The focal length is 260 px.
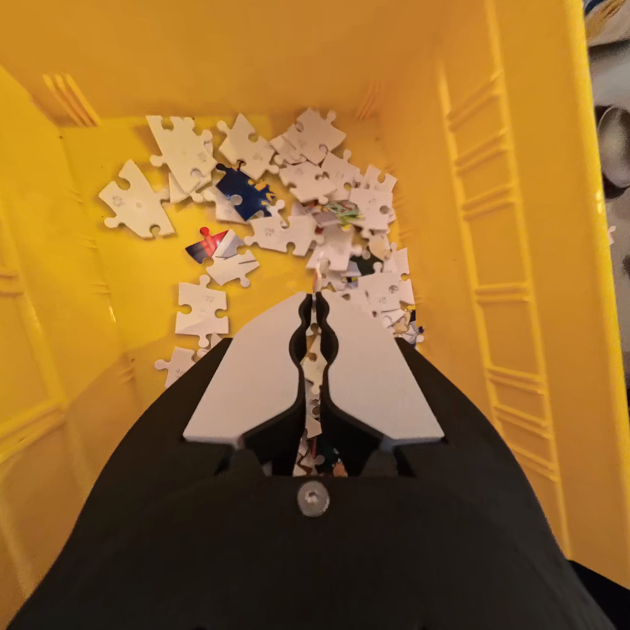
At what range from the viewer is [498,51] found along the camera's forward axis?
11.3cm

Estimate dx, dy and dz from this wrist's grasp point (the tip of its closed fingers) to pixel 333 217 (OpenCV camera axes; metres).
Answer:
(0.011, -0.049, 0.019)

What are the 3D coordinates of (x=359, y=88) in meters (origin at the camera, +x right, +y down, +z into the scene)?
(0.026, -0.132, 0.154)

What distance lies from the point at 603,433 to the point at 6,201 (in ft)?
0.806

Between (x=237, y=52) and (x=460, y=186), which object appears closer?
(x=237, y=52)

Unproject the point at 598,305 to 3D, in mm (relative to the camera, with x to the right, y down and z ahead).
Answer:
(112, -4, 104)

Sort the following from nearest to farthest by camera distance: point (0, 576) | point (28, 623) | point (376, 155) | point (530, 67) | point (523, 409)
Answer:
point (28, 623) → point (0, 576) → point (530, 67) → point (523, 409) → point (376, 155)

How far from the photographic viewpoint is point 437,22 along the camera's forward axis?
0.126 metres

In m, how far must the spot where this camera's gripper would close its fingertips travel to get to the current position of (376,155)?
0.113

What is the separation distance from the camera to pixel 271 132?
0.523 feet

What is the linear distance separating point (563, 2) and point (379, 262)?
121mm

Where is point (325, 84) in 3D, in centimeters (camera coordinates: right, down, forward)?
(0.6, -12.7, 14.6)

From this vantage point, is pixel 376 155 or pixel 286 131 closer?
pixel 286 131

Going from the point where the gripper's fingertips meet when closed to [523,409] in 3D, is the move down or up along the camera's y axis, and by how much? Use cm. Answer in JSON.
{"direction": "down", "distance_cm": 5.9}

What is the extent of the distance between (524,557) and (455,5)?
199 mm

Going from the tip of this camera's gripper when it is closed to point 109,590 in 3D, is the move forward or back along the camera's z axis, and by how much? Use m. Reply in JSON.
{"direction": "back", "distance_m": 0.104}

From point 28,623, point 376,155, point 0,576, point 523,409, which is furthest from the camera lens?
point 376,155

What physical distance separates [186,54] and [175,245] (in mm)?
84

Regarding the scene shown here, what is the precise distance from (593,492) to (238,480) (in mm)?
163

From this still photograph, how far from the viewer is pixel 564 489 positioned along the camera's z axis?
0.129 metres

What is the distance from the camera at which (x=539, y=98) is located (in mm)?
105

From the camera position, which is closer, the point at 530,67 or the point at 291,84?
the point at 530,67

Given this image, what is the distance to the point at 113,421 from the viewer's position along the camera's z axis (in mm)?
119

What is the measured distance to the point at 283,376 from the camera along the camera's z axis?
79mm

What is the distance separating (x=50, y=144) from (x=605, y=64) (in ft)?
1.483

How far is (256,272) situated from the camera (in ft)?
0.518

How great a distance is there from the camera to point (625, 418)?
107mm
